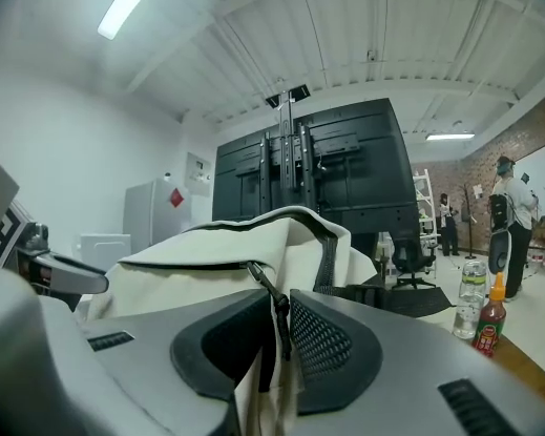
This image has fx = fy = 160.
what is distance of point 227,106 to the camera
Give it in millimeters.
Approximately 2157 mm.
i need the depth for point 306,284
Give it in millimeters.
Point 306,284 sits about 126 mm away.
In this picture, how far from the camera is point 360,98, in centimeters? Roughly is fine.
Its depth is about 184 cm.
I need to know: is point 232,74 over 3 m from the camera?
no
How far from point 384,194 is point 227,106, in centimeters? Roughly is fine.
Somewhere around 258 cm.
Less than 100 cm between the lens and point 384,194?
yes
